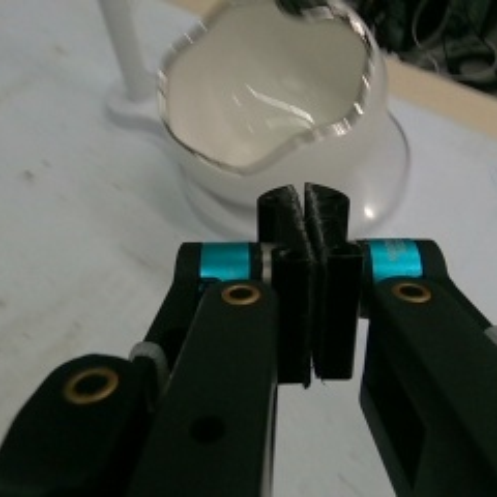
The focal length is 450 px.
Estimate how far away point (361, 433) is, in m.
0.22
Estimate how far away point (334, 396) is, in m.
0.23
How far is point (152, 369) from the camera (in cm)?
6.4
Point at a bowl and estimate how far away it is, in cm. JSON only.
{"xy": [280, 94], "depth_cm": 31.1}
